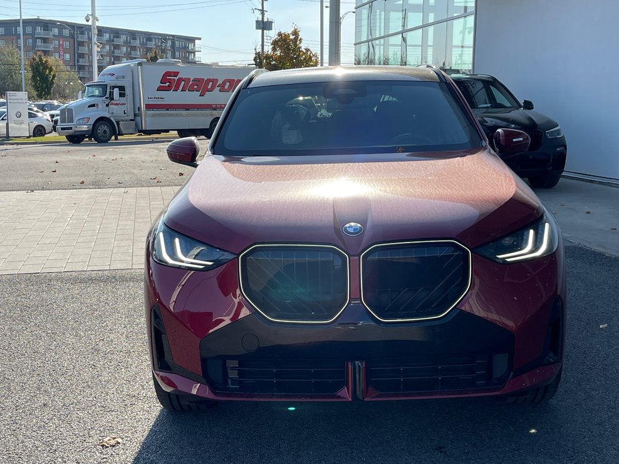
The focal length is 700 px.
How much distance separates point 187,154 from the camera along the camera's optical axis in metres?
4.27

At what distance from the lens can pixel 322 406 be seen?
3.28 meters

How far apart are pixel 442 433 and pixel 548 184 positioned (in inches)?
331

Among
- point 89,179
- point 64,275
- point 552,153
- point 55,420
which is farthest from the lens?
point 89,179

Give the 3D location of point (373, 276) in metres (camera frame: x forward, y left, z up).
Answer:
(2.59, -0.24, -0.17)

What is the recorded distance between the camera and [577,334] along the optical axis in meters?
4.27

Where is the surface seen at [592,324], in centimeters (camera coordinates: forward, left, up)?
(447, -182, -59)

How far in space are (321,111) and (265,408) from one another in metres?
1.80

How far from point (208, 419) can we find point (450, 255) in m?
1.37

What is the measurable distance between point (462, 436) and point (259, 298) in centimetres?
110

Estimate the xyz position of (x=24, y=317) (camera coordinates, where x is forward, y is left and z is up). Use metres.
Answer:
(4.77, 1.95, -0.59)

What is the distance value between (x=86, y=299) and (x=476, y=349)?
3466 millimetres

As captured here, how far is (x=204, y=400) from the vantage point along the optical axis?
2760mm

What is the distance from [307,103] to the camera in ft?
13.8

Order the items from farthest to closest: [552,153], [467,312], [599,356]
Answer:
[552,153] → [599,356] → [467,312]

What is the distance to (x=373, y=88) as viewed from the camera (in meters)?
4.29

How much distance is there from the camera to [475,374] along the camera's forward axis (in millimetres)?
2658

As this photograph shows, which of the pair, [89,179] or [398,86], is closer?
[398,86]

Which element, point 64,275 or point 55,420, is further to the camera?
point 64,275

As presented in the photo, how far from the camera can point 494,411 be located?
319 centimetres

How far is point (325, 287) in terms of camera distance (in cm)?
260

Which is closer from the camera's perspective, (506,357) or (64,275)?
(506,357)

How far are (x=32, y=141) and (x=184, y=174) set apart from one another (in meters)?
15.5
